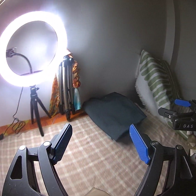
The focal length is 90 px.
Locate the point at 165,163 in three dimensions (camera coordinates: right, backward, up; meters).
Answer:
(0.271, -0.228, -0.267)

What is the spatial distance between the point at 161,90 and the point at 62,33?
23.97 inches

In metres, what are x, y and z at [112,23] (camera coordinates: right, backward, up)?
(0.069, -0.367, 0.397)

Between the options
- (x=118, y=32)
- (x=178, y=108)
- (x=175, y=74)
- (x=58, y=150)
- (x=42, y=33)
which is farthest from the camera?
(x=175, y=74)

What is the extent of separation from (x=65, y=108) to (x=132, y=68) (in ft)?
1.682

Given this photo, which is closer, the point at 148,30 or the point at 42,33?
the point at 42,33

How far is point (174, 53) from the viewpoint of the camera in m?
0.729

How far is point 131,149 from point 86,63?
0.426m

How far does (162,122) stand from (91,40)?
60.6 cm

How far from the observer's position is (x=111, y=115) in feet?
1.291

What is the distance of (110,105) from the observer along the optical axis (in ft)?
1.475

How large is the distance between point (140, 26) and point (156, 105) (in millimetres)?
571

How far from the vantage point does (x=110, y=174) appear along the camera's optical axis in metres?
0.213

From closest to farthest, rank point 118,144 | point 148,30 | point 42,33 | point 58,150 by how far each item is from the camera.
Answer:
point 58,150 → point 42,33 → point 118,144 → point 148,30

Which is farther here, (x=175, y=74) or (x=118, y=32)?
(x=175, y=74)

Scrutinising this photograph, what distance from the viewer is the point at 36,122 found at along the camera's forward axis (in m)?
0.363

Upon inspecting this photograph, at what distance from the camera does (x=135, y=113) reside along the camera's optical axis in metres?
0.397

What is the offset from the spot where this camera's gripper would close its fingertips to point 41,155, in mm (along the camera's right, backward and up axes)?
(-51, 75, -8)

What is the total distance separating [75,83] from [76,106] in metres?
0.107

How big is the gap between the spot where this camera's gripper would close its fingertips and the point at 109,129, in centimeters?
22.7

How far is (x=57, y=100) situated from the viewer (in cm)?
41.1

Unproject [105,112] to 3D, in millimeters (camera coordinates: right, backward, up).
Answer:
(34, -410, -64)

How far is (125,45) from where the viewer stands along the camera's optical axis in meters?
0.482

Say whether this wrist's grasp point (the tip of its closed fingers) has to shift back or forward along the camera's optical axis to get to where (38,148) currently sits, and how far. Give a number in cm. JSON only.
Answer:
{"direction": "back", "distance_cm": 6.8}

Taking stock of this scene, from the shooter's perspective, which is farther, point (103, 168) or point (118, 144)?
point (118, 144)

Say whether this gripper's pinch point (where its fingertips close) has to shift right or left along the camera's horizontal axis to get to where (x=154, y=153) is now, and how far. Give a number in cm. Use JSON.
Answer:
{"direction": "right", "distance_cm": 4.1}

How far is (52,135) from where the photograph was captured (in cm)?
32.2
